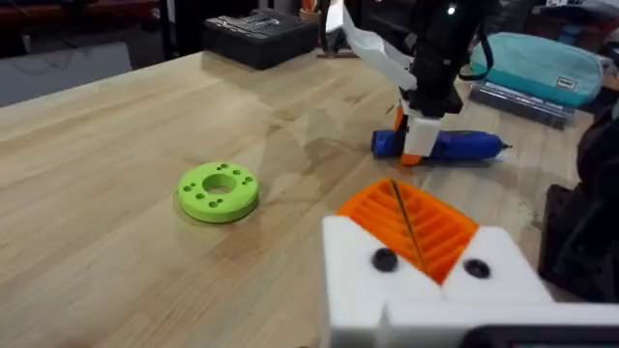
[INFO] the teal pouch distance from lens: 696 mm
